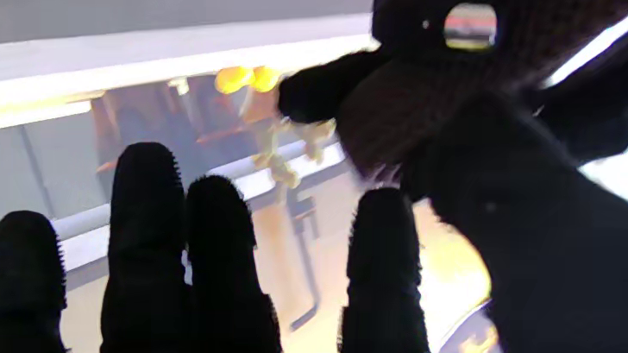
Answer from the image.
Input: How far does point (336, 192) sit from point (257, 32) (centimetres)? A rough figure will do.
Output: My estimate is 23 cm.
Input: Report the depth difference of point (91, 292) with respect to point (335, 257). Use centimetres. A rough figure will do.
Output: Estimated -25 cm.
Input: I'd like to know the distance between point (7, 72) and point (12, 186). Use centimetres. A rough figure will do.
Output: Around 10 cm.
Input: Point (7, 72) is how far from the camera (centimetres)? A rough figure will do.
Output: Around 36 cm.
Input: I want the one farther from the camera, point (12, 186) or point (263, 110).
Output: Point (263, 110), I'd say.
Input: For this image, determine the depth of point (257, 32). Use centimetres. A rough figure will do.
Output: Its depth is about 58 cm.
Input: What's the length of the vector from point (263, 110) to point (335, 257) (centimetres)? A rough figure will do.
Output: Roughly 22 cm.
